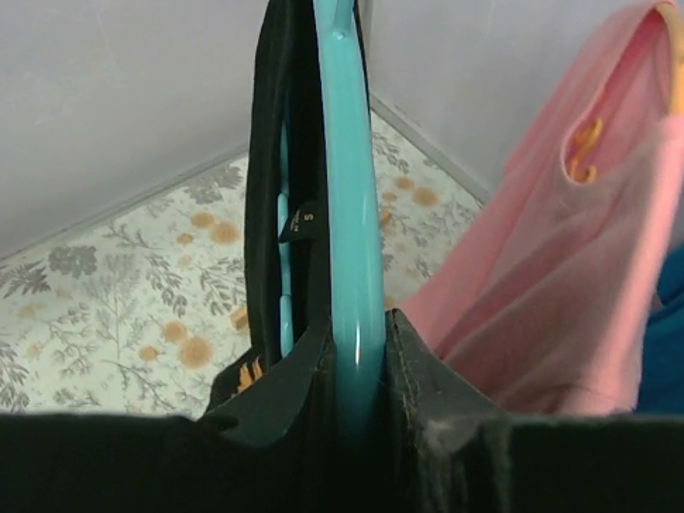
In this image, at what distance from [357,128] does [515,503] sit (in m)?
0.117

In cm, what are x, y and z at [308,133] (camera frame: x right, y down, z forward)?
(-1.2, -4.5, 20.0)

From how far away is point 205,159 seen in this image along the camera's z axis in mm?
865

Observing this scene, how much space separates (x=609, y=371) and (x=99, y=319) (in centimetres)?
63.2

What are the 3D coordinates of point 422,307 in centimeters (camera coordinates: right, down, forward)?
(9.3, 5.9, 63.5)

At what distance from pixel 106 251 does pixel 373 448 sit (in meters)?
0.722

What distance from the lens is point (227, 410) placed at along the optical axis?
0.080 m

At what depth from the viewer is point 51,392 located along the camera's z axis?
25.18 inches

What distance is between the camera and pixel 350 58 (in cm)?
15.0

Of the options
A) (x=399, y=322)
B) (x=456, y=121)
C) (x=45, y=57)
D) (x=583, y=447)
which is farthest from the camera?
(x=456, y=121)

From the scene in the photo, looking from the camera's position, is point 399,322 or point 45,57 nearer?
point 399,322

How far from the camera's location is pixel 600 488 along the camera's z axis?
31 millimetres

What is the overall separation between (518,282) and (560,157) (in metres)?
0.091

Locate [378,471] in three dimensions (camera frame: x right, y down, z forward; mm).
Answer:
(7, 41, 106)

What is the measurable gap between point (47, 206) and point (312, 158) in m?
0.694

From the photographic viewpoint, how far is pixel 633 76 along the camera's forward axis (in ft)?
1.170

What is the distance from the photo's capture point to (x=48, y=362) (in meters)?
0.659

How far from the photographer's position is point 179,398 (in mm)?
645

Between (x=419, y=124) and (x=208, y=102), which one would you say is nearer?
(x=208, y=102)

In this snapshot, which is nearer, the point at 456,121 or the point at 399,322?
the point at 399,322

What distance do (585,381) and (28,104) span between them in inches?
26.78

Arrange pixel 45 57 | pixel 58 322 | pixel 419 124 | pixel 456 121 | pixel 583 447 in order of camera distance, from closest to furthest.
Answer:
pixel 583 447 → pixel 45 57 → pixel 58 322 → pixel 456 121 → pixel 419 124

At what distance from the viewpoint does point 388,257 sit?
2.551ft
